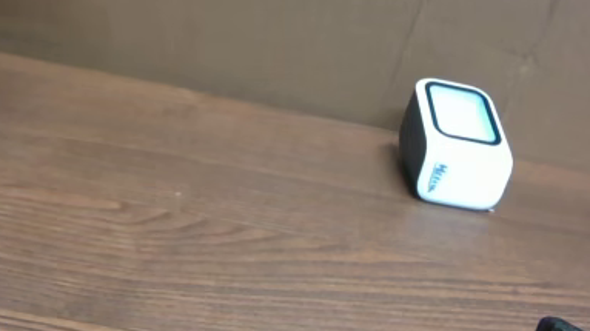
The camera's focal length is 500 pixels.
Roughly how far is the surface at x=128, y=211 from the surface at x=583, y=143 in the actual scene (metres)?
0.584

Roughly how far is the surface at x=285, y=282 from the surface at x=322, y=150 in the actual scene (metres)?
0.222

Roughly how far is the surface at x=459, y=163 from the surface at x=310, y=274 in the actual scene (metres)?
0.203

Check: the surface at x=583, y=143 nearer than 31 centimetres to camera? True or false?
false

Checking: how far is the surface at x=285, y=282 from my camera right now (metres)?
0.358

